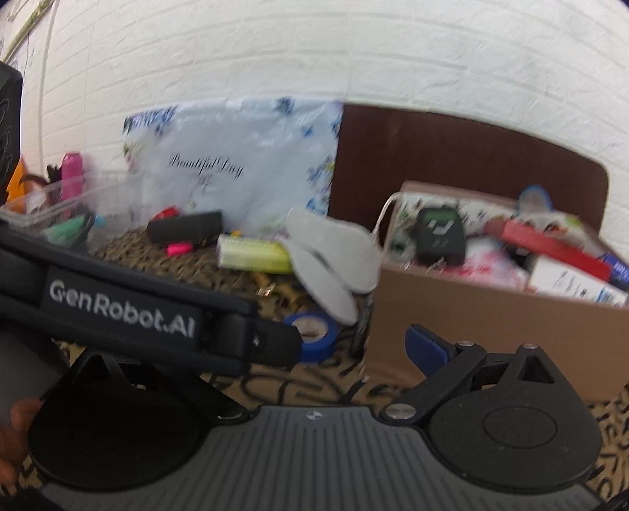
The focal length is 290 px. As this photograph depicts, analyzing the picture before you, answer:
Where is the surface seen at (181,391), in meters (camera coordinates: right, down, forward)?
(-0.034, 0.033, 0.063)

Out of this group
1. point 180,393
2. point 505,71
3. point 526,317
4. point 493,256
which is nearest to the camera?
point 180,393

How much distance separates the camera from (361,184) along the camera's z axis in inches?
17.11

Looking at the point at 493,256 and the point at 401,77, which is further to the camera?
the point at 401,77

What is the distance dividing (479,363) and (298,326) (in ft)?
0.716

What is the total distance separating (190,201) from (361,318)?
1.344ft

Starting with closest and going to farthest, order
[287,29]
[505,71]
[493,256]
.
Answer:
[493,256] < [505,71] < [287,29]

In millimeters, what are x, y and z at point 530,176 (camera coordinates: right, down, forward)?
(332, -127, 351)

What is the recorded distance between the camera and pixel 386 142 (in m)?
0.401

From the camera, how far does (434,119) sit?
0.369 metres

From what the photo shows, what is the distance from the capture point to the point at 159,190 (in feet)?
1.769

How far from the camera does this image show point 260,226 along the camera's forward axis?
0.508 metres

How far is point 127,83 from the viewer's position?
478mm

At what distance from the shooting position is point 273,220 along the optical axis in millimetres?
497

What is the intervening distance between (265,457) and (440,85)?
49.6 cm

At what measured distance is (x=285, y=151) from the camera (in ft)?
1.453

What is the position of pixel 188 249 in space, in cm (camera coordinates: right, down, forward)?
(-21.0, -1.6, 45.3)

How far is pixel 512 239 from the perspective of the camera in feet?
0.705

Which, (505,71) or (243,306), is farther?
(505,71)

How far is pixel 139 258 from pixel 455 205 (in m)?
0.462

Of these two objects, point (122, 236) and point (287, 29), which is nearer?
point (287, 29)

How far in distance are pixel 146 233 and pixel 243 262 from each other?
28.4cm

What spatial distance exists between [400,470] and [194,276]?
381 millimetres
